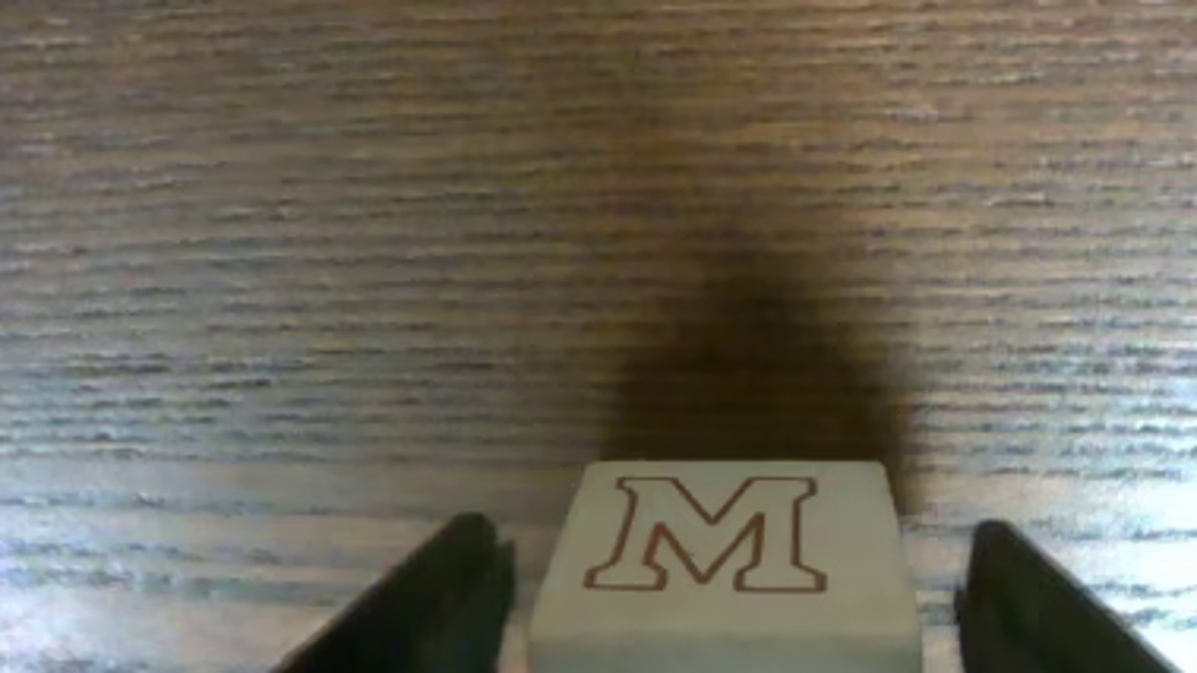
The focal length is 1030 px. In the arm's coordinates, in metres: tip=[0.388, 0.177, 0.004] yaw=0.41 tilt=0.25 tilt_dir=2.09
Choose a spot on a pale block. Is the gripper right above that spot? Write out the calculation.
Pale block: at (724, 614)
Going straight down, the gripper lands at: (724, 571)
Error right in the picture ≈ 0.001 m
Error up in the picture ≈ 0.006 m, ignoring height (the point only appears below the landing spot because of the viewpoint)
Picture right, in the arm's axes = (cos(yaw), sin(yaw)) = (cos(0.41), sin(0.41)) = (0.917, 0.399)
Picture up, in the arm's axes = (-sin(yaw), cos(yaw)) = (-0.399, 0.917)
Move = error right × picture right + error up × picture up = 0.001 × (0.917, 0.399) + 0.006 × (-0.399, 0.917) = (-0.001, 0.006) m
Target = tip + move = (0.388, 0.177) + (-0.001, 0.006) = (0.387, 0.183) m
Distance to move = √((-0.001)² + 0.006²) = 0.006 m
Lined up (within 0.02 m)? 0.006 < 0.02, so yes
